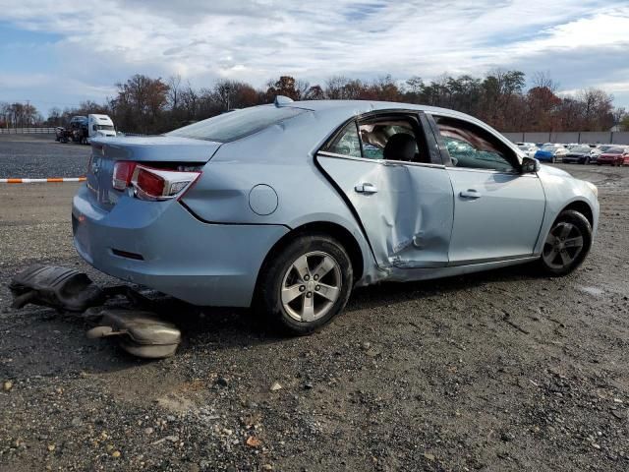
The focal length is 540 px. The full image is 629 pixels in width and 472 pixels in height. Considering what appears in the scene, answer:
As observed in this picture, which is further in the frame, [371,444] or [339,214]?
[339,214]

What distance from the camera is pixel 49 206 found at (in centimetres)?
989

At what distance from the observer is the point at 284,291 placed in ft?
11.4

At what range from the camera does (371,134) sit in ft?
13.4

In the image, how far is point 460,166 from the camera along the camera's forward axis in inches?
175

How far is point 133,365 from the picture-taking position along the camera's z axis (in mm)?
3184

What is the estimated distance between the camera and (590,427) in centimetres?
274

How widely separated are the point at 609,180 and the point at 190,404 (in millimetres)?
26869

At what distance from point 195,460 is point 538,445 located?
1583 millimetres

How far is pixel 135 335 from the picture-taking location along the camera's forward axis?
3.10 metres

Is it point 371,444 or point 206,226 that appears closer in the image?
point 371,444

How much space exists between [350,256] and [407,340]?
2.31 feet

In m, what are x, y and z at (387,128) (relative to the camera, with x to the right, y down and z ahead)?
(0.57, -0.84, 4.26)

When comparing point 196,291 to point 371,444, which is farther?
point 196,291

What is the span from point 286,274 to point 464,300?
1.93 m

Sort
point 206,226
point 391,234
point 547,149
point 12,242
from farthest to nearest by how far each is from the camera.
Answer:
1. point 547,149
2. point 12,242
3. point 391,234
4. point 206,226

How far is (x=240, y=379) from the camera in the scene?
3.10 metres

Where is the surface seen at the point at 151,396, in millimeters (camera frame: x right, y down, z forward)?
(-853, 843, 2848)

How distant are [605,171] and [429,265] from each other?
34.5 meters

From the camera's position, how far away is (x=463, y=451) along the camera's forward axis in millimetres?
2488

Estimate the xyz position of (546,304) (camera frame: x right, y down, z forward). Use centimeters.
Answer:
(200, 59, 467)

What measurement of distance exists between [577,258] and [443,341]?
2547 mm

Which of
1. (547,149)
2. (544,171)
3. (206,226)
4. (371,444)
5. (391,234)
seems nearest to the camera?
(371,444)
